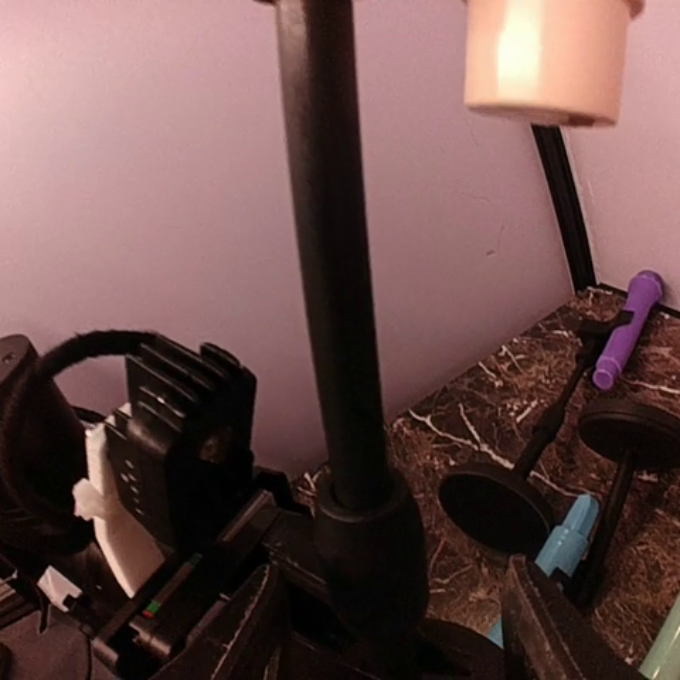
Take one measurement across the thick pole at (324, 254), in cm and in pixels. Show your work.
Physical size ≈ 1.1 cm
Opposite edges: (298, 257), (368, 251)
Apparent size = √((368 − 298)² + (257 − 251)²) = 70 px
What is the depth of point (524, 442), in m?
0.520
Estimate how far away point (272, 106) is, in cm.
49.5
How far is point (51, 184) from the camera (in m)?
0.416
